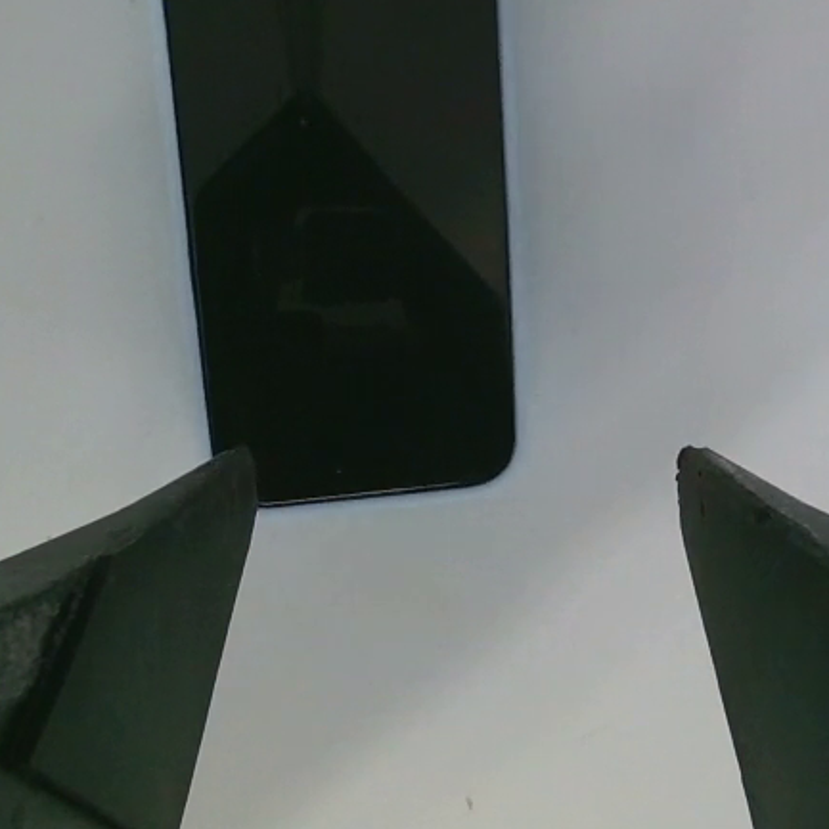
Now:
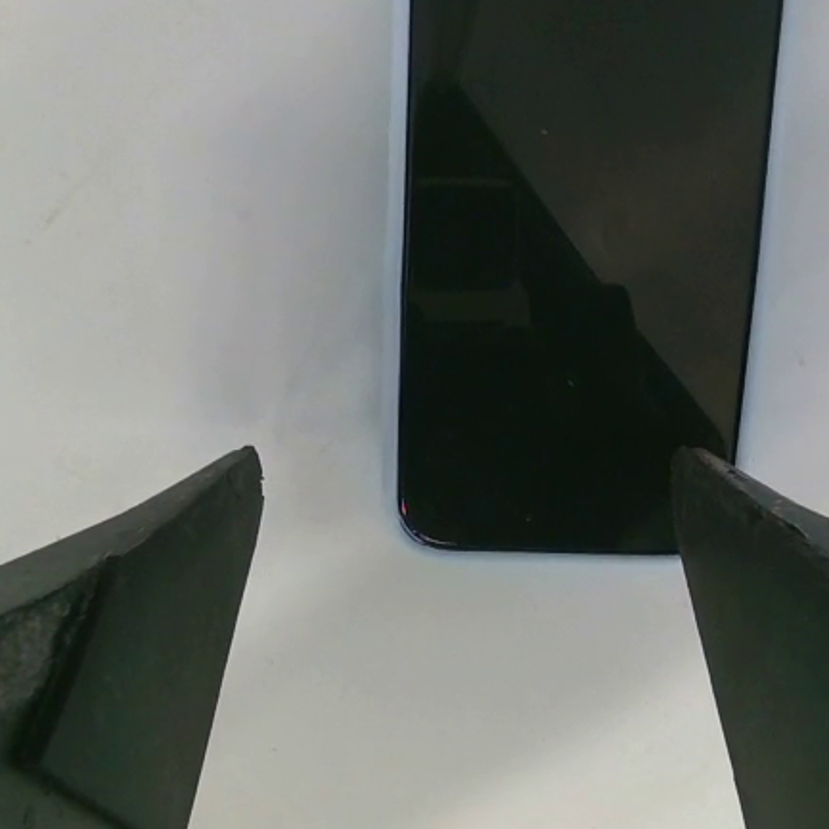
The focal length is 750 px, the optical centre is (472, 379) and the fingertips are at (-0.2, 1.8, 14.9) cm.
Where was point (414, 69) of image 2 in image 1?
[178, 71]
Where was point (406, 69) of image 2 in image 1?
[168, 70]
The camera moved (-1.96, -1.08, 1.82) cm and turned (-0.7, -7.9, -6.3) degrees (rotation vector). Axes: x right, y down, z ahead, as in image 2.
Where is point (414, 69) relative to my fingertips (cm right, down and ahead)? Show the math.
Same point in image 1: (178, 71)
Lens distortion: small
Without the rotation = (178, 71) rotated by (0.7, 7.9, 6.3) degrees = (325, 49)
Disparity in x = 325 − 414 = -89 px
Pixels from centre = 325 − 472 = -147 px
Depth = (focal length × move right − pixels from centre × move ahead) / disparity = (750 × (-1.96) − (-147) × 1.82) / (-89) = (-1470 − (-267.54)) / (-89) = -1202.46 / (-89) = 13.5 cm
Right of the camera = (x − centre x) × depth / focal length = (414 − 472) × 13.5 / 750 = -1.0 cm
Down from the camera = (y − centre y) × depth / focal length = (69 − 379) × 13.5 / 750 = -5.6 cm
Offset = (right, down, depth) − fingertips = (-1.0, -5.6, 13.5) − (-0.2, 1.8, 14.9) = (-0.8, -7.4, -1.4) cm
Between the fingers? no
